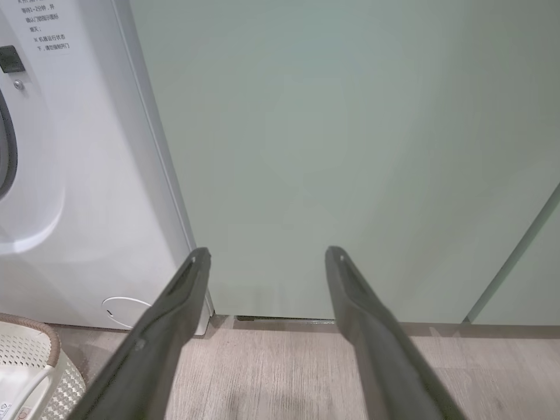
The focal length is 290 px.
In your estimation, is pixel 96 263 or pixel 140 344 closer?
pixel 140 344

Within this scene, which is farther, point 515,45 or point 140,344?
point 515,45

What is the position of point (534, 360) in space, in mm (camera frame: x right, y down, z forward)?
(477, 281, 512)

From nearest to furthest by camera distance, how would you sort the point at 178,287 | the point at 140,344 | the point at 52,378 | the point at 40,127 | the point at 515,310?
the point at 140,344 → the point at 178,287 → the point at 40,127 → the point at 52,378 → the point at 515,310

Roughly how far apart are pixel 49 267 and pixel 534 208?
2.216ft

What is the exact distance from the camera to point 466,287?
1.397ft

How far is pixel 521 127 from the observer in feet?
0.930

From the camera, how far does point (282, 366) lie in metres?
0.510

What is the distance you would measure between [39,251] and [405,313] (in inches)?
22.99

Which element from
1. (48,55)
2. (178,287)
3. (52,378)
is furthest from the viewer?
(52,378)

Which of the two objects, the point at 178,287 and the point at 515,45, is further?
the point at 515,45

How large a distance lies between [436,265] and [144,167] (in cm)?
39.6

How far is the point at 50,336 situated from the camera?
1.274 ft

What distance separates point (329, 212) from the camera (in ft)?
1.149

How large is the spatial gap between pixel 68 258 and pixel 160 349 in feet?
1.469

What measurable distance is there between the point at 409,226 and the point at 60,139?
40.6cm

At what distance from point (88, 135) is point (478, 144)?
0.392 metres

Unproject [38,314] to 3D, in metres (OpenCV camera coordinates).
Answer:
(-0.485, 0.209, 0.521)

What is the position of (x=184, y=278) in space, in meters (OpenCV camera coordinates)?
(-0.031, 0.022, 0.089)

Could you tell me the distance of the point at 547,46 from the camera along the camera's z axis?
243 mm

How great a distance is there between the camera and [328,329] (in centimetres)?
57.4

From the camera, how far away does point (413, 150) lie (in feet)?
0.986

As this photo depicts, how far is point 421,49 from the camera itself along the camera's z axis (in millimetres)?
248
